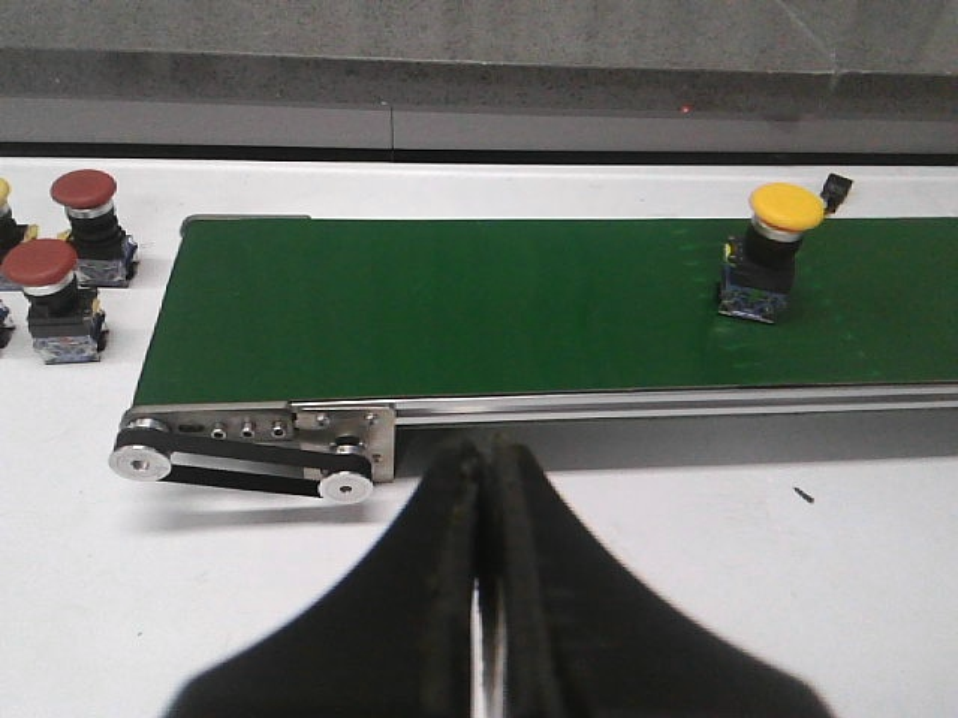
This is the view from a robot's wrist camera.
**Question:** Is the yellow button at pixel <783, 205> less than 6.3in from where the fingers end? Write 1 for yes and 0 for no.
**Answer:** 0

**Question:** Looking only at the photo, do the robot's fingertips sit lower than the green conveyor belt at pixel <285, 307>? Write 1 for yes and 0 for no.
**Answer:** 1

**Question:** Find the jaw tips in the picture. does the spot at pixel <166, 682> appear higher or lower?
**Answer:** lower

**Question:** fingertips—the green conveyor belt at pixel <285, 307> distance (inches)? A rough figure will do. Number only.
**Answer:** 13

